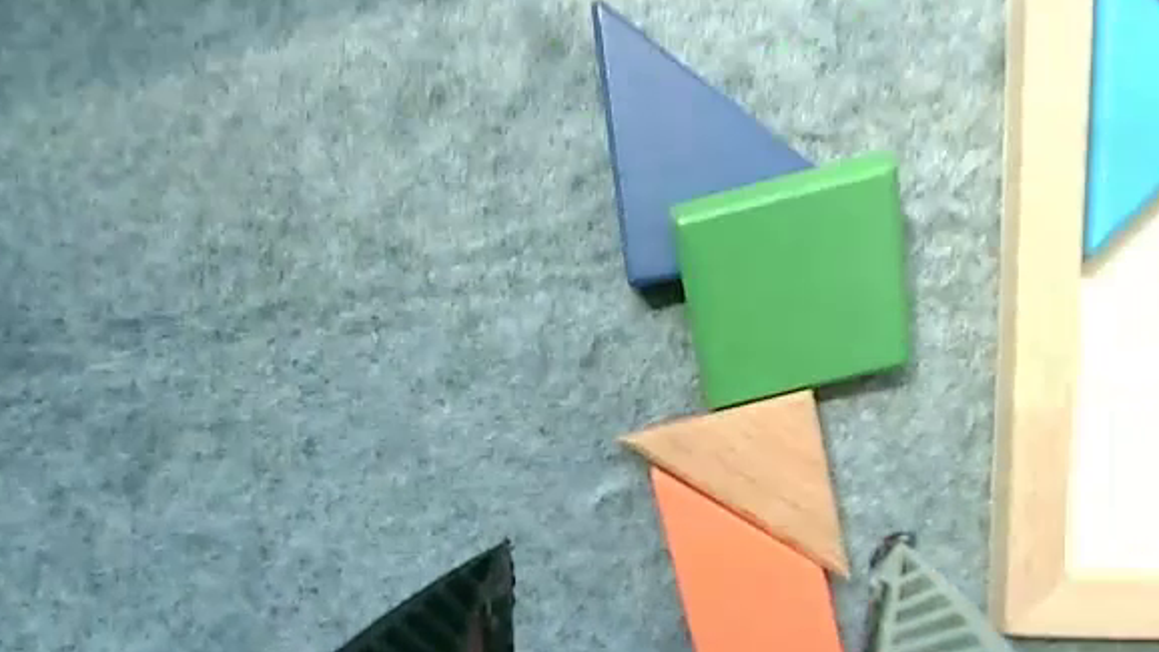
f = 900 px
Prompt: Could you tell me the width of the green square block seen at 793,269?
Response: Approx. 3.5 cm.

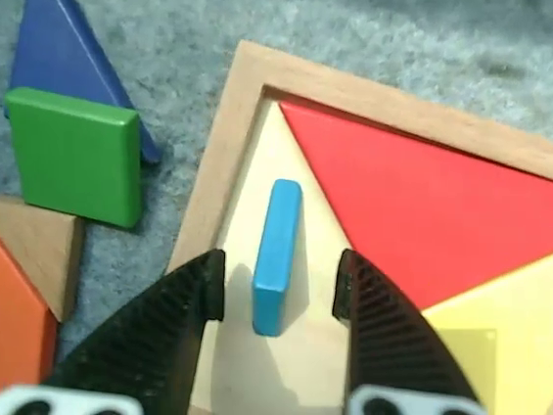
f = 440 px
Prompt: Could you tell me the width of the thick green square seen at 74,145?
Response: Approx. 3.6 cm.

